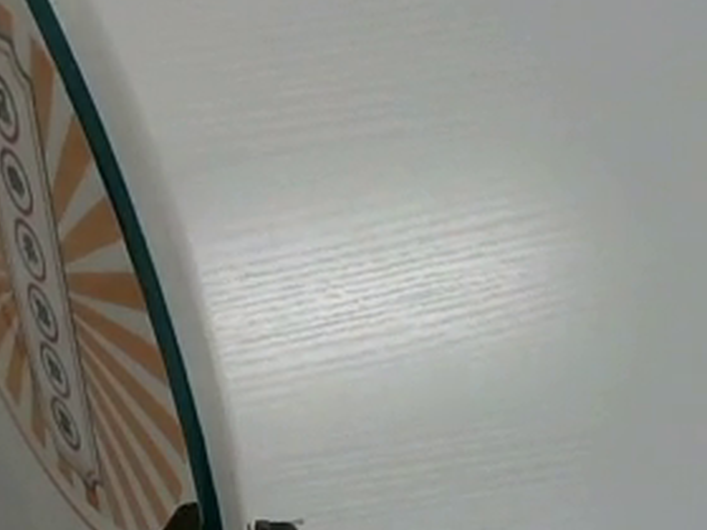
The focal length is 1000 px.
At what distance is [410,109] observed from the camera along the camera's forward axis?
392 mm

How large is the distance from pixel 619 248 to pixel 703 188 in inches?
1.66

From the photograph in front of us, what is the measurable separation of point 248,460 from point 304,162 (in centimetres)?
11.4

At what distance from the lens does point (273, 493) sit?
1.224ft

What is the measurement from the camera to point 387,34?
39.1 cm

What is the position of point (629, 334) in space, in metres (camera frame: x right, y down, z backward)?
(0.109, 0.029, -0.408)

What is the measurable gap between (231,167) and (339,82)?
52 mm

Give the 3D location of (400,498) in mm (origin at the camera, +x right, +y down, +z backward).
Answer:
(18, 91, -384)

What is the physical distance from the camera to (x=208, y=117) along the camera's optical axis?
1.229ft

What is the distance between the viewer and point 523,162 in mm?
401

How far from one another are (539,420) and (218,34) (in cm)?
19.3

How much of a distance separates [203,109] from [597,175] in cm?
15.5

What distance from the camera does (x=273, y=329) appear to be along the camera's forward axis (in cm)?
37.6

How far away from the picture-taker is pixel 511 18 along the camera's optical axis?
0.402 meters

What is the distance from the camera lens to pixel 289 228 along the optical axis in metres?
0.379

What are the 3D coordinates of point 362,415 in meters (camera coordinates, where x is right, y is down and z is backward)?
(0.003, 0.058, -0.382)

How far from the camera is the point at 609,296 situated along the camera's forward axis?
0.407 m

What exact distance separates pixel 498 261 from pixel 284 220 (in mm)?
85
